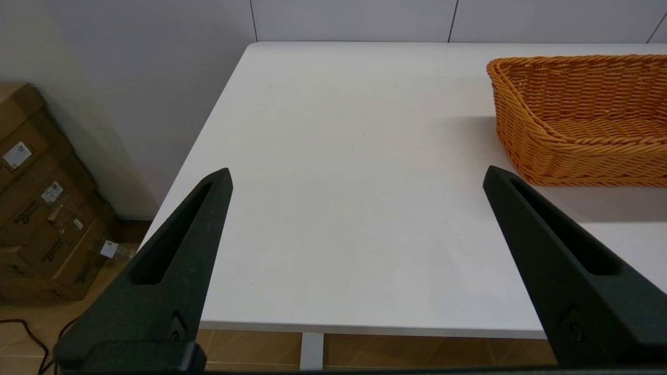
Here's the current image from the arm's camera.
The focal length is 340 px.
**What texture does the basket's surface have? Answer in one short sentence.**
It has a woven, wicker-like texture.

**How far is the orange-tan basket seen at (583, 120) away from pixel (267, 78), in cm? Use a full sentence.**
Measured in 3D, the distance from the orange-tan basket seen at (583, 120) to pixel (267, 78) is 49.0 cm.

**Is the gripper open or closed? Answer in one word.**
Open

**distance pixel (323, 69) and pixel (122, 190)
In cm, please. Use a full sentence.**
The Euclidean distance from pixel (323, 69) to pixel (122, 190) measures 83.7 cm.

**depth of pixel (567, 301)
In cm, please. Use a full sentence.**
In this image, the depth of pixel (567, 301) is roughly 7.7 cm.

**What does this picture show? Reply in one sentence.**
A gripper with two dark fingers is held over a white table that has a brown basket at its right side, with cardboard boxes stacked on the floor to the left.

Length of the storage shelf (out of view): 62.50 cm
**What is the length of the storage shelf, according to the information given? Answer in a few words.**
62.50 cm

